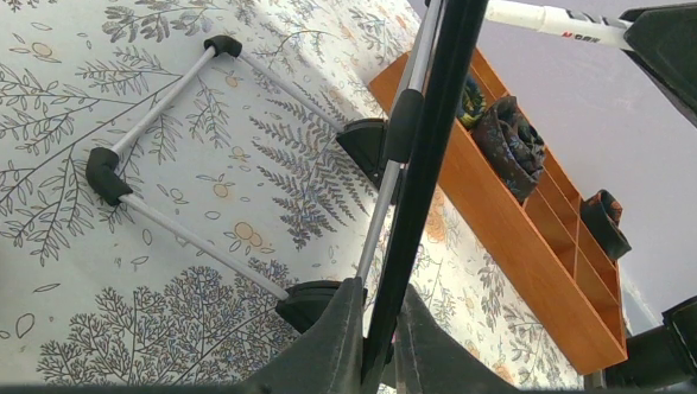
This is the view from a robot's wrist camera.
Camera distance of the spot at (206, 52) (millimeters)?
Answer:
About 336 mm
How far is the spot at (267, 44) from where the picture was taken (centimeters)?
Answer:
About 40 cm
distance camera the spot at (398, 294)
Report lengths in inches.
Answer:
About 4 in
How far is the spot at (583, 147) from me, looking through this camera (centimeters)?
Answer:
About 76 cm
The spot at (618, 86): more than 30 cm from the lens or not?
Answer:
Yes
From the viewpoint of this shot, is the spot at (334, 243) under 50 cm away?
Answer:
Yes
